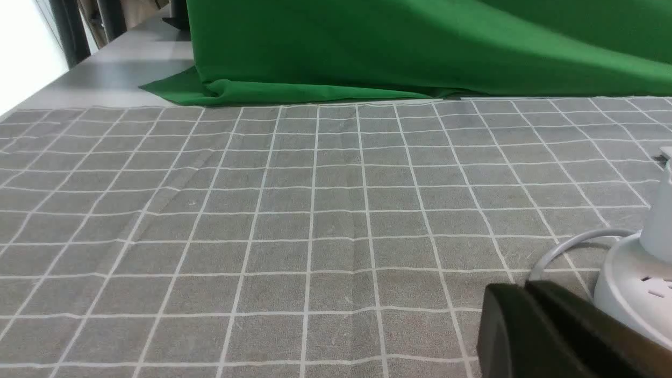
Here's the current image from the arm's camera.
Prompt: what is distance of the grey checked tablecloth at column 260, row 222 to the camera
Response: 39.9 cm.

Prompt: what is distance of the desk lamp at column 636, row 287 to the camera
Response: 29.7 cm.

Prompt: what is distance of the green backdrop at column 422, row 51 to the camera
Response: 57.0 cm.

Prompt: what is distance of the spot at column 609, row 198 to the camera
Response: 40.5 cm.

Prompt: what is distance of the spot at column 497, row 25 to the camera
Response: 56.4 cm.

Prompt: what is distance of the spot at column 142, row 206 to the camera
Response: 42.8 cm.

